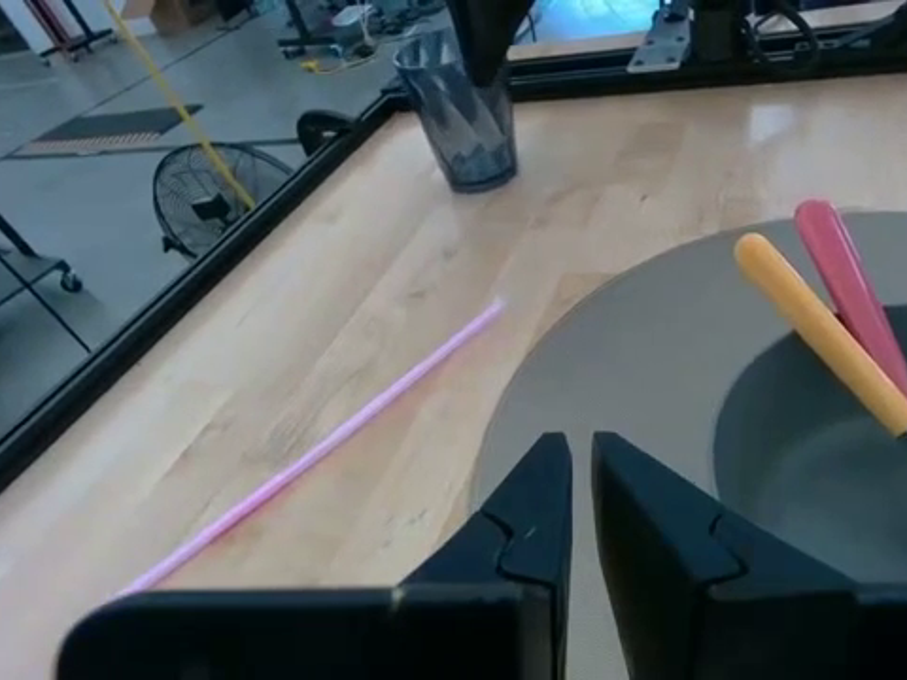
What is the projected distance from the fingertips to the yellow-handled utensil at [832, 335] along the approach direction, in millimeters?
Close to 126 millimeters.
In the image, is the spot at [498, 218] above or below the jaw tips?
The spot at [498, 218] appears above the jaw tips in the image.
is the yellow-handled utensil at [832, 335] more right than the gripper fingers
Yes
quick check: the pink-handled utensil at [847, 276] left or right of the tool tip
Hmm, right.
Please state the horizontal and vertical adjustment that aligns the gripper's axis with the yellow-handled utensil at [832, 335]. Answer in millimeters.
You'd move 111 millimeters right and 20 millimeters down.
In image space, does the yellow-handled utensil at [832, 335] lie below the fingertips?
No.
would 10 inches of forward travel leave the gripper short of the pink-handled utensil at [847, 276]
No
